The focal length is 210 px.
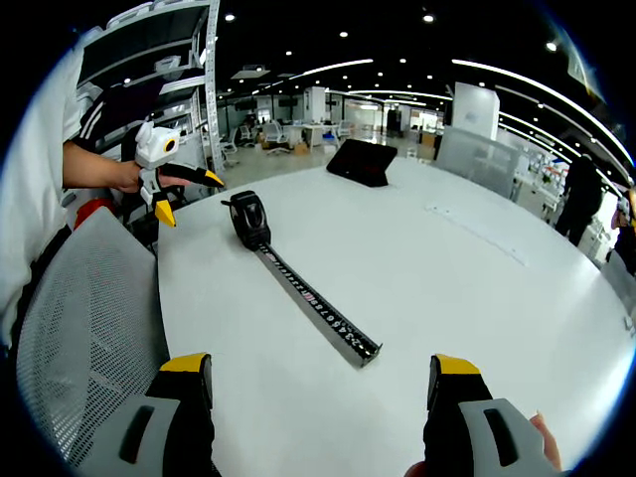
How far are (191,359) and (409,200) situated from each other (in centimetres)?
53.7

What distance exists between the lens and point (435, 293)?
252mm

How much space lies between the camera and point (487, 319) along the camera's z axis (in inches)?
8.21

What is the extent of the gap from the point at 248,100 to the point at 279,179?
570.4 centimetres

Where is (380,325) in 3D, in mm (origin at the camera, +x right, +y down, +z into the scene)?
(66, 81, 219)

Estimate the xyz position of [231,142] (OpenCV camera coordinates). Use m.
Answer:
(-2.204, -2.707, 4.325)

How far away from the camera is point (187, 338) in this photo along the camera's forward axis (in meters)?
0.19

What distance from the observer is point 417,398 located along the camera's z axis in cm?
14.8

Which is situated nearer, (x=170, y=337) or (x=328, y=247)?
(x=170, y=337)

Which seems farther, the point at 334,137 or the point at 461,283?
the point at 334,137

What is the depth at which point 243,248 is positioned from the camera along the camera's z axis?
334 mm

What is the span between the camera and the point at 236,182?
2.68 m

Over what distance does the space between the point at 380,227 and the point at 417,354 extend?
25.0cm

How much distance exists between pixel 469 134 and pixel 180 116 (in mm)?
2444

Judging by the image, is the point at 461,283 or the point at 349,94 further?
the point at 349,94

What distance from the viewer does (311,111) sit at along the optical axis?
4632mm

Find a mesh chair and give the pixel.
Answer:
(79,308)

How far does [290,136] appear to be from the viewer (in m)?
4.26
